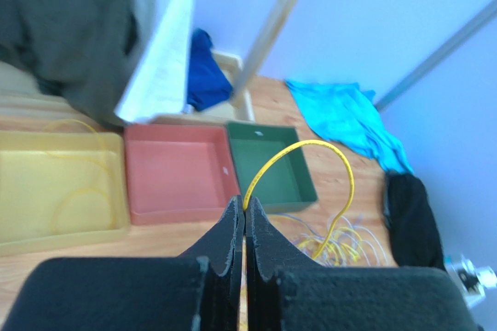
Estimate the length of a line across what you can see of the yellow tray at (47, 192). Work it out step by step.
True size ≈ 19.3 cm
Opposite edges: (46, 249), (49, 133)
Apparent size = sqrt((49 - 46)^2 + (249 - 133)^2) = 116 px
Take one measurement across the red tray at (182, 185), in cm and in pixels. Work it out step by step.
True size ≈ 19.4 cm
Opposite edges: (179, 125), (185, 221)
Apparent size = sqrt((185 - 179)^2 + (221 - 125)^2) = 96 px
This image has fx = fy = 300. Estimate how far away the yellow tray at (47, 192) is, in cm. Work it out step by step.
Depth = focal length * true size / apparent size = 300 * 19.3 / 116 = 49.9 cm
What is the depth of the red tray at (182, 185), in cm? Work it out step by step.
Depth = focal length * true size / apparent size = 300 * 19.4 / 96 = 60.6 cm
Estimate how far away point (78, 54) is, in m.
0.410
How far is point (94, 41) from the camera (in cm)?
37.7
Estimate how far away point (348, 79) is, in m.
0.934
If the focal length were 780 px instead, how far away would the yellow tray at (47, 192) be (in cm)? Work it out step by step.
Depth = focal length * true size / apparent size = 780 * 19.3 / 116 = 129.8 cm
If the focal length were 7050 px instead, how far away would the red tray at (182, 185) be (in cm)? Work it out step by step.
Depth = focal length * true size / apparent size = 7050 * 19.4 / 96 = 1424.7 cm
